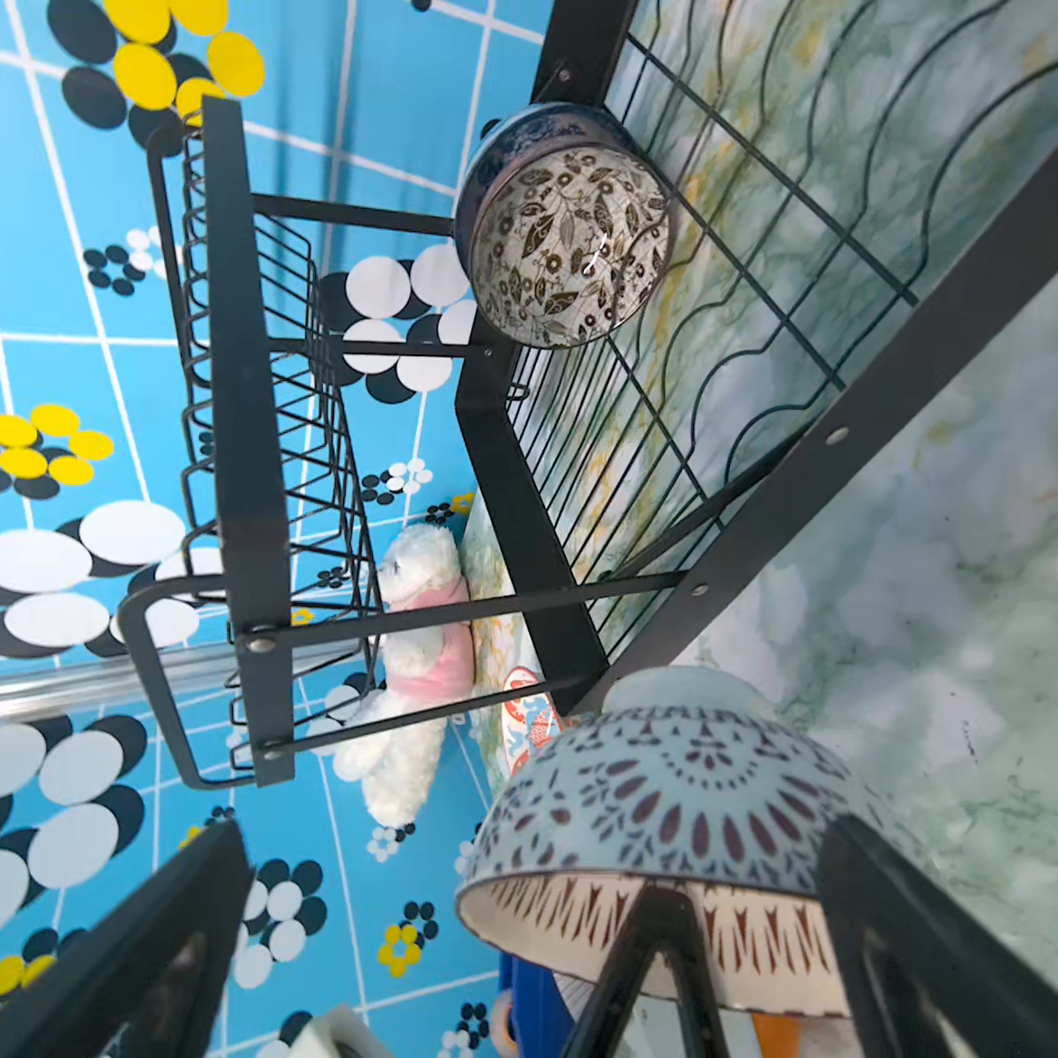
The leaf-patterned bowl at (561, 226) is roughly eleven centimetres across.
